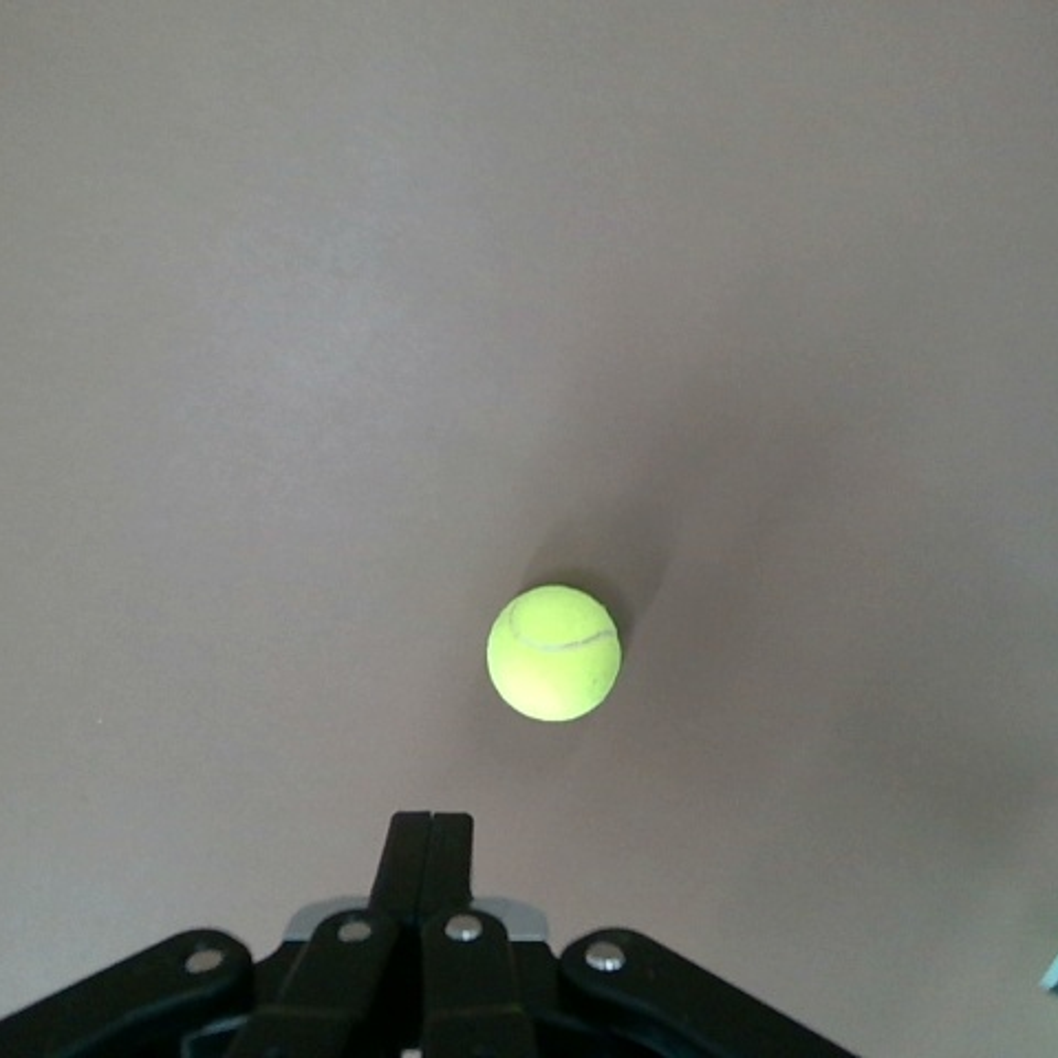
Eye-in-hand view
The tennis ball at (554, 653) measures 6.9 centimetres across.
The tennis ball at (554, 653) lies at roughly 41.4 centimetres from the camera.
